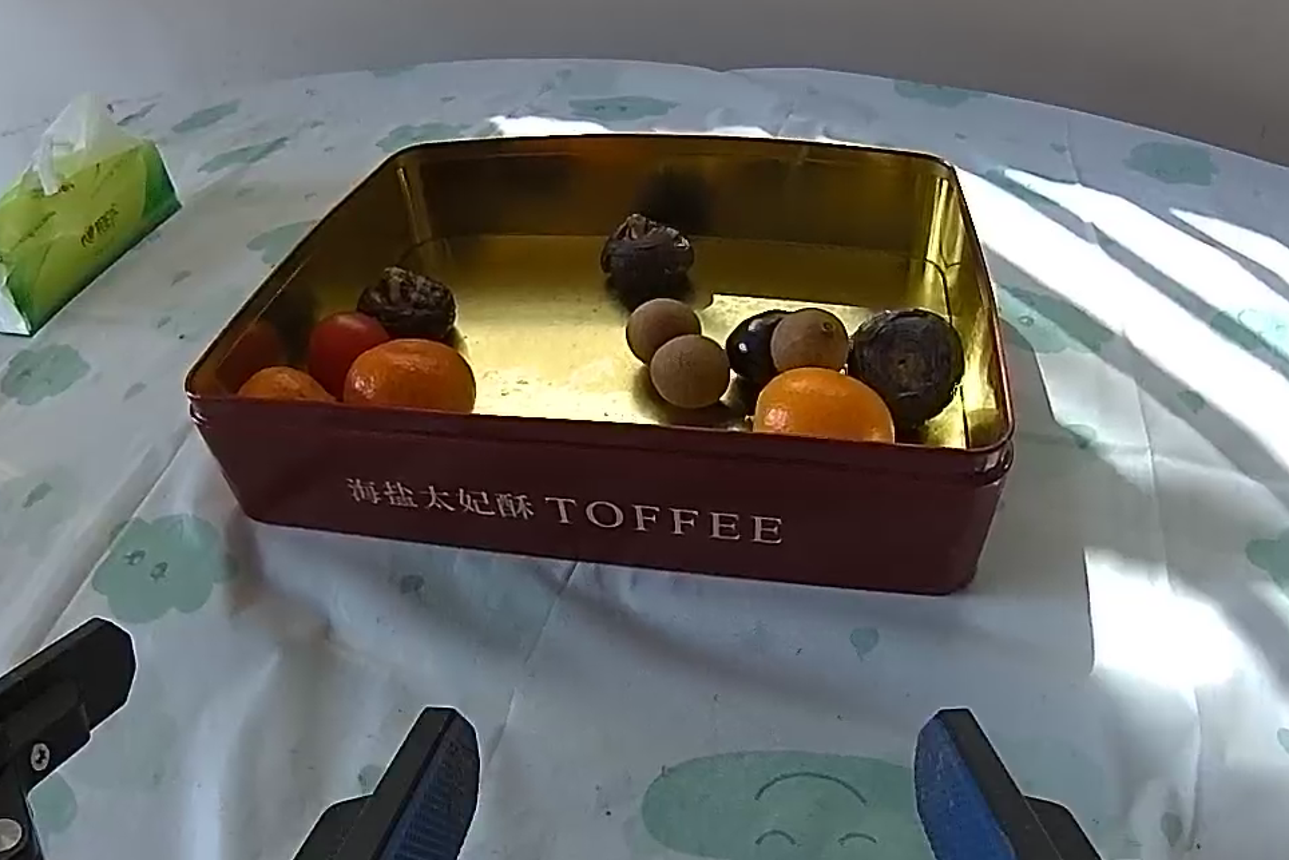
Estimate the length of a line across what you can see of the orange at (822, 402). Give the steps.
Real size: about 3.6 cm
Edge pixels: (759, 396), (886, 409)
Size in the image = sqrt((886 - 759)^2 + (409 - 396)^2) = 128 px
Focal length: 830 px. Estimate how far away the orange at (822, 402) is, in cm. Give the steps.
Distance from the camera = focal length * real size / size in the image = 830 * 3.6 / 128 = 23.3 cm
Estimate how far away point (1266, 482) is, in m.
0.239
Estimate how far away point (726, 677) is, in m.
0.200
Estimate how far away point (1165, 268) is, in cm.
33.4
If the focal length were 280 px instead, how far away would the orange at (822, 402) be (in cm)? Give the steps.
Distance from the camera = focal length * real size / size in the image = 280 * 3.6 / 128 = 7.9 cm
